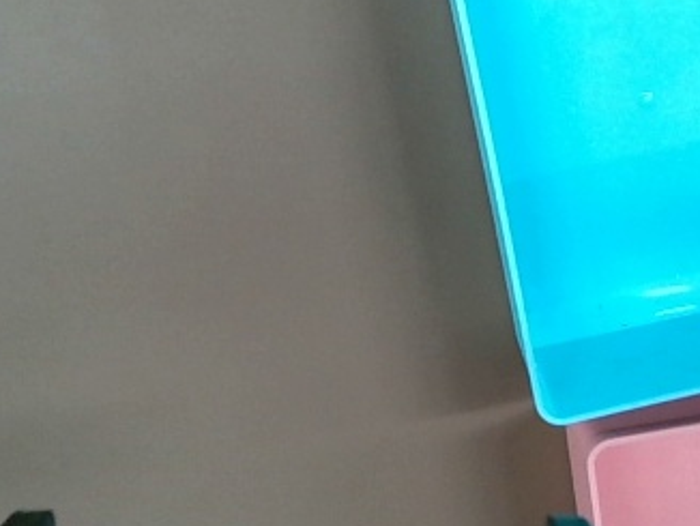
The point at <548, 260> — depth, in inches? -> 21.8 inches
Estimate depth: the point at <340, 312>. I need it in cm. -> 55.9 centimetres
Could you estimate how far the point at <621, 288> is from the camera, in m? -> 0.557 metres
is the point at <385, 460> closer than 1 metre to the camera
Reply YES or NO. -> YES
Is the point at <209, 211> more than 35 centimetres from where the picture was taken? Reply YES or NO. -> YES
